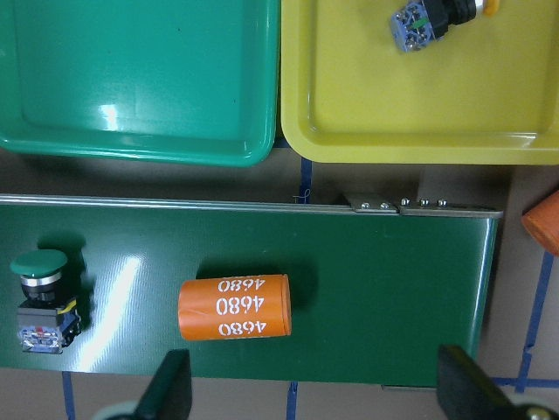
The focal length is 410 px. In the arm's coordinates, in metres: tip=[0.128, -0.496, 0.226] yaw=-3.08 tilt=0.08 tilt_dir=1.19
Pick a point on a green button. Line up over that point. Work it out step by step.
Green button: pixel (39, 262)
Where the gripper would land: (303, 247)
Error right in the image ~ -0.205 m
Error up in the image ~ -0.005 m
Image right, in the arm's axes = (cos(yaw), sin(yaw)) = (cos(-3.08), sin(-3.08)) = (-0.998, -0.062)
Image up, in the arm's axes = (-sin(yaw), cos(yaw)) = (0.062, -0.998)
Move = error right * image right + error up * image up = -0.205 * (-0.998, -0.062) + (-0.005) * (0.062, -0.998) = (0.204, 0.018) m
Goal = tip + move = (0.128, -0.496) + (0.204, 0.018) = (0.332, -0.478) m
Distance to move = sqrt(0.204**2 + 0.018**2) = 0.205 m
Already lined up (within 0.02 m)? 0.205 >= 0.02, so no
